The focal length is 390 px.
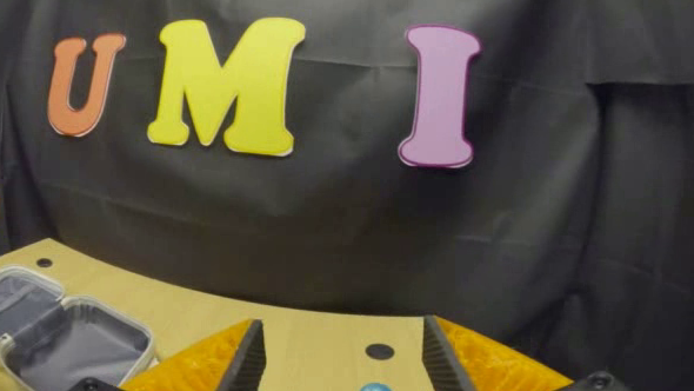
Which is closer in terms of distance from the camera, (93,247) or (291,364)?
(291,364)

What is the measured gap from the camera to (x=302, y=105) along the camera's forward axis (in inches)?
30.01

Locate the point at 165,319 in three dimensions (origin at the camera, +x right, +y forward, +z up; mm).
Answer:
(-382, 712, -301)

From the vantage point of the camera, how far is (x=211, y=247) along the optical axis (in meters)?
0.831

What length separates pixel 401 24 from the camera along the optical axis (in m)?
0.729

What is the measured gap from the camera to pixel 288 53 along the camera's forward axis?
740mm

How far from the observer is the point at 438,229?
31.44 inches

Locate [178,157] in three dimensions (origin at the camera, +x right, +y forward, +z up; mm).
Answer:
(-373, 795, 96)

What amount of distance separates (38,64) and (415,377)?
1314 millimetres

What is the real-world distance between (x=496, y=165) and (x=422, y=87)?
243mm

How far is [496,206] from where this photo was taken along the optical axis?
0.791 meters

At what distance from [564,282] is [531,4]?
75.6 cm

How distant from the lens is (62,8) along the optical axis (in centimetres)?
76.1

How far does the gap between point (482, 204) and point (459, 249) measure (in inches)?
4.73

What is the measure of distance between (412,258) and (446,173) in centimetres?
21.6

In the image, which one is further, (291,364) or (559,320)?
(559,320)

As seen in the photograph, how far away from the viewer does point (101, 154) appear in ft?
2.702

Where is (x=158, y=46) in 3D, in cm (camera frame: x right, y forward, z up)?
(-44.5, 77.1, 39.8)

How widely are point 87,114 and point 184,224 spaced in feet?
1.406

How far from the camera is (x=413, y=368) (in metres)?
0.639
